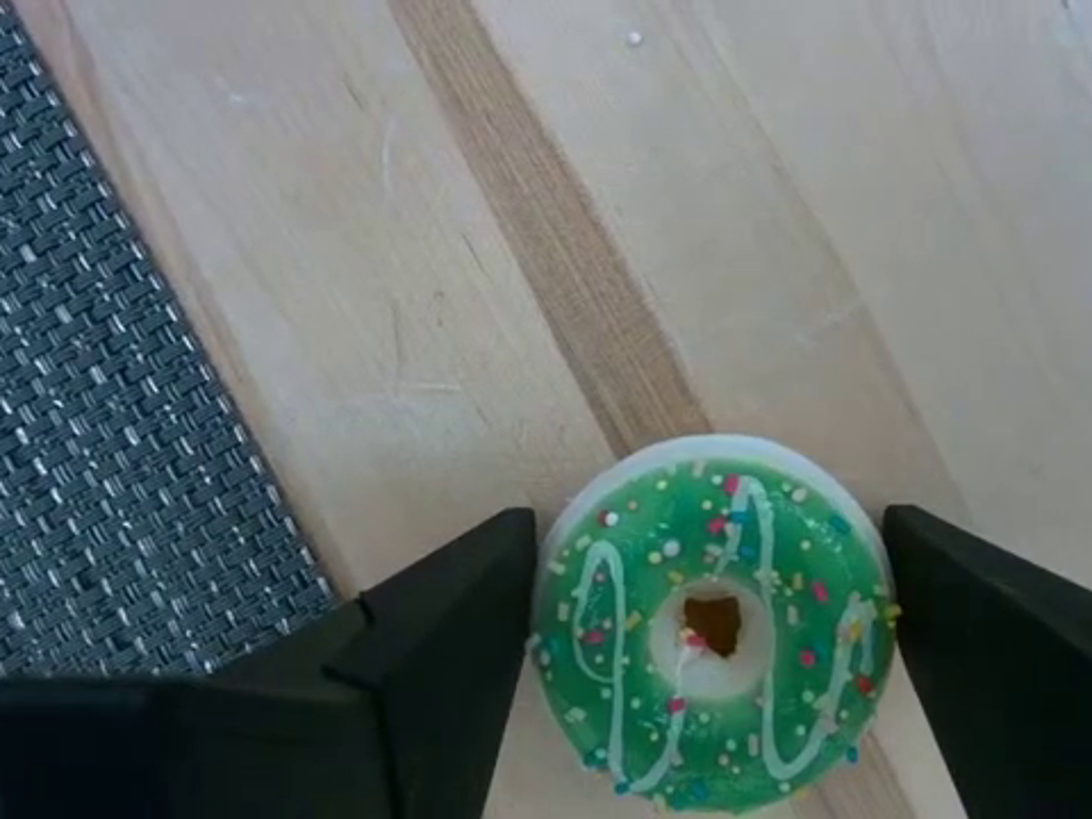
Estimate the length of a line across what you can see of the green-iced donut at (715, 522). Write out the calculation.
Real size: about 4.3 cm
Edges: (533, 624), (888, 624)
Size in pixels = 888 - 533 = 355 px
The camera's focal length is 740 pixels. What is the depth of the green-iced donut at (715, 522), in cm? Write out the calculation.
Distance = focal length * real size / size in pixels = 740 * 4.3 / 355 = 9.0 cm
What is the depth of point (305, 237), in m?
0.104
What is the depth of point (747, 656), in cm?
9.0
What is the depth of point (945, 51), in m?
0.101
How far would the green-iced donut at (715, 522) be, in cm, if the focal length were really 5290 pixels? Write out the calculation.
Distance = focal length * real size / size in pixels = 5290 * 4.3 / 355 = 64.1 cm
